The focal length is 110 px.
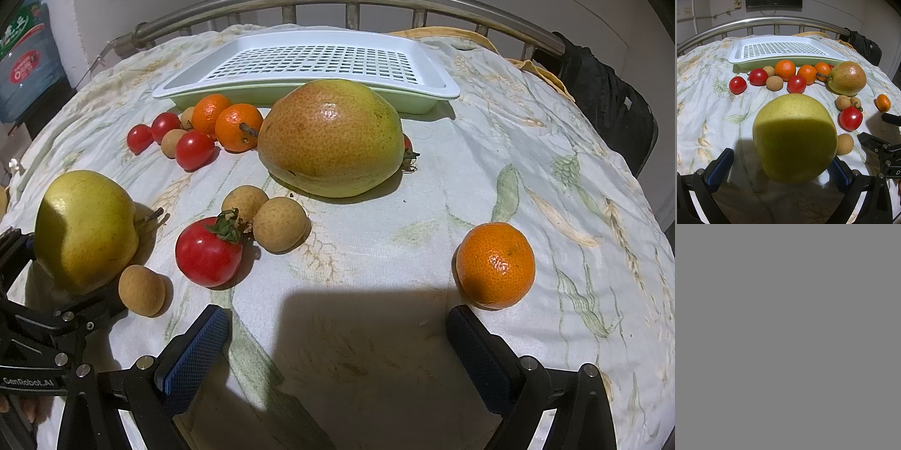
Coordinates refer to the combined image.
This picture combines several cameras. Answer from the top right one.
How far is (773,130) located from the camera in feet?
0.206

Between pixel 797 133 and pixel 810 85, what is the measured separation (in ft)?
0.457

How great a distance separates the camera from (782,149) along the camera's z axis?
60 millimetres

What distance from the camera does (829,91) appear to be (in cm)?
18.2

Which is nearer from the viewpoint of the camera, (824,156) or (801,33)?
(824,156)

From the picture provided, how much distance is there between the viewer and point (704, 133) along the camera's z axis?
100 millimetres

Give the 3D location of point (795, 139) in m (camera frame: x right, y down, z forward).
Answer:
(0.004, 0.016, 0.061)

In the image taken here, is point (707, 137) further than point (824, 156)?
Yes

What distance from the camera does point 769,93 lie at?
0.158 meters

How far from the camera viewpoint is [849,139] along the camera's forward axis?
0.335ft

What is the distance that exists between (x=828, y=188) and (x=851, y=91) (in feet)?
0.507

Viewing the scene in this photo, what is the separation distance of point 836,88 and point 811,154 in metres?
0.146

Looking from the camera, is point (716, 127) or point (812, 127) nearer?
point (812, 127)

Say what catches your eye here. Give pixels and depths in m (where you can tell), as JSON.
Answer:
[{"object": "big yellow-green pear", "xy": [795, 138], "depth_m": 0.061}, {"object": "steel rail", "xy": [762, 20]}]

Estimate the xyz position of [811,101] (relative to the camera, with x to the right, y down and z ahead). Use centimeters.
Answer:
(1.6, -0.7, 7.4)

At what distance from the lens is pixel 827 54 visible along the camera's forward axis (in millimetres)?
315

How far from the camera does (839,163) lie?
0.257ft

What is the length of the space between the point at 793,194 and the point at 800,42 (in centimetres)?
48.8
